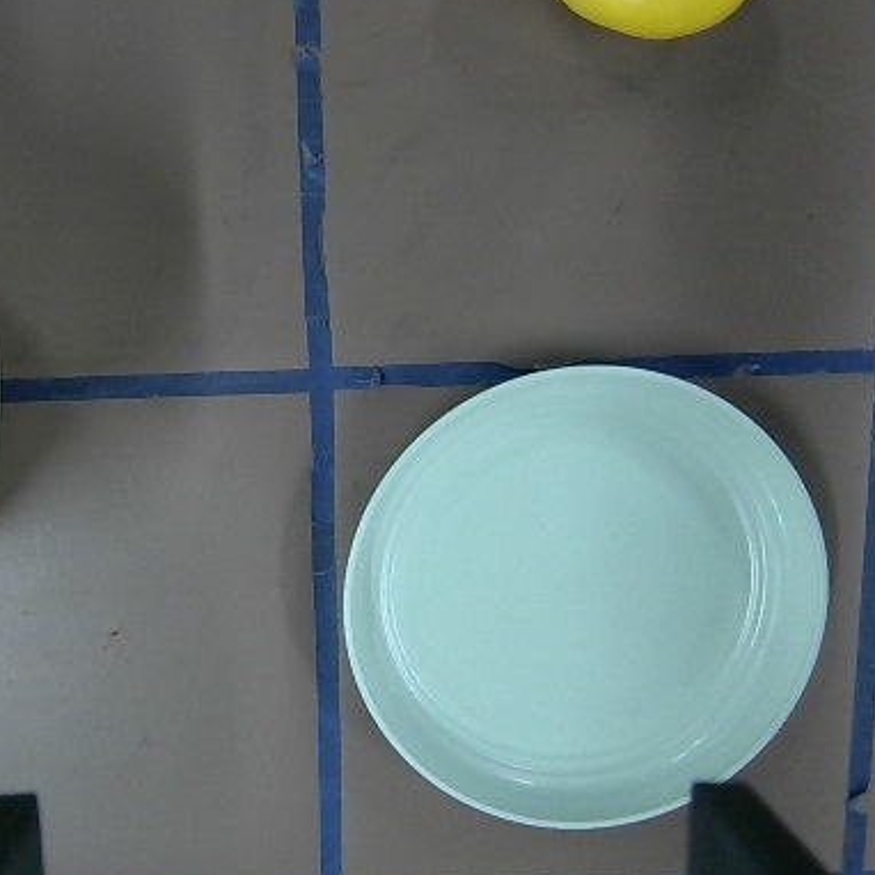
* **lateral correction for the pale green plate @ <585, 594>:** Right.
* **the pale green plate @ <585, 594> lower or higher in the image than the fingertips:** Higher.
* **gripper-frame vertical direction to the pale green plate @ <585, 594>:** Down.
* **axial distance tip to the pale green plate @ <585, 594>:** 11.6 in.
